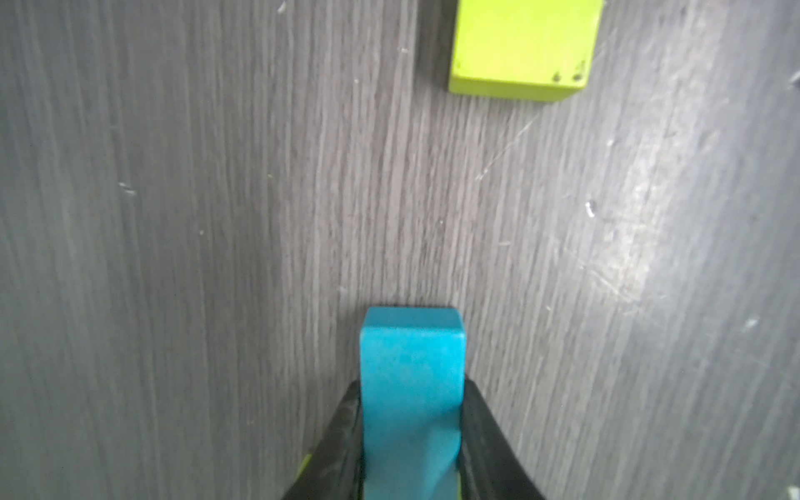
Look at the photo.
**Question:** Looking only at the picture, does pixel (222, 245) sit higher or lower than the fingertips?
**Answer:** Higher.

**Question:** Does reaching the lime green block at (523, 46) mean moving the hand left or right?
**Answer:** Right.

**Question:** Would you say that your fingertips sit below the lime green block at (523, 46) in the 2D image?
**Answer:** Yes.

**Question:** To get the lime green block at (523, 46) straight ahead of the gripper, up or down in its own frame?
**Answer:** Up.

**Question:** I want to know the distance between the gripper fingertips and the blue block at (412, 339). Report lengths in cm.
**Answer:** 3.6 cm.

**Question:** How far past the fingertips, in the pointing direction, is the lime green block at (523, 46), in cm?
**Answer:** 0.7 cm.

